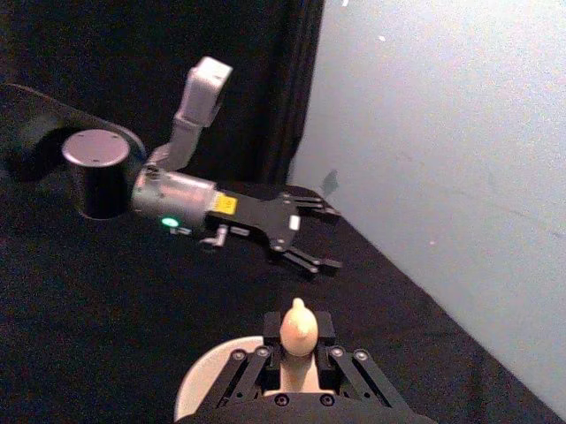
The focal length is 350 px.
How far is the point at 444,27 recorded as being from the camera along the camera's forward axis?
54.1 centimetres

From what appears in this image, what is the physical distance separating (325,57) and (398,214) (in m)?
0.48

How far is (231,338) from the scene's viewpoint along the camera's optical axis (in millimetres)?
389

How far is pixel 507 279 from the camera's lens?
17.42 inches

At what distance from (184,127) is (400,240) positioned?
0.46 metres

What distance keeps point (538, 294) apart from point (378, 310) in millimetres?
191

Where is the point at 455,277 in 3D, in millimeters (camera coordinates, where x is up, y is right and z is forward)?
(-97, 258, 512)

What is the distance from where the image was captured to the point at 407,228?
0.60 m

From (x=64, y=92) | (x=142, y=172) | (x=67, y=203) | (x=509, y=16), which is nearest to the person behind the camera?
(x=142, y=172)

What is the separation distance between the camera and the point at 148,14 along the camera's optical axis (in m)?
0.77

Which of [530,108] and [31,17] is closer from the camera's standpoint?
[530,108]

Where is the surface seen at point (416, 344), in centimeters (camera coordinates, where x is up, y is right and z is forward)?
(-16.8, 17.1, 43.8)

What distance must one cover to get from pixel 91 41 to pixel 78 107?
148 mm

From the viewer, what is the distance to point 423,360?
41.5 centimetres

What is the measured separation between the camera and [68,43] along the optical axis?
0.73 m

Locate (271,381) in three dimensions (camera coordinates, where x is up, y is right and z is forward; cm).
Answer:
(-6.4, -0.4, 13.1)

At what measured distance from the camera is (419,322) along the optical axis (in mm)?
479

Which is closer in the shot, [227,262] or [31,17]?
[227,262]

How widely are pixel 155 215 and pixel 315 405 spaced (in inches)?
11.95

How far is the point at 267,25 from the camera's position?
870 millimetres

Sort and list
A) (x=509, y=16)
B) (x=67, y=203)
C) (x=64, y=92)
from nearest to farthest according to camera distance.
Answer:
1. (x=509, y=16)
2. (x=67, y=203)
3. (x=64, y=92)

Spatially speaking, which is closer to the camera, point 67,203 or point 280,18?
point 67,203

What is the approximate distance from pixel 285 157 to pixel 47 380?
800 millimetres
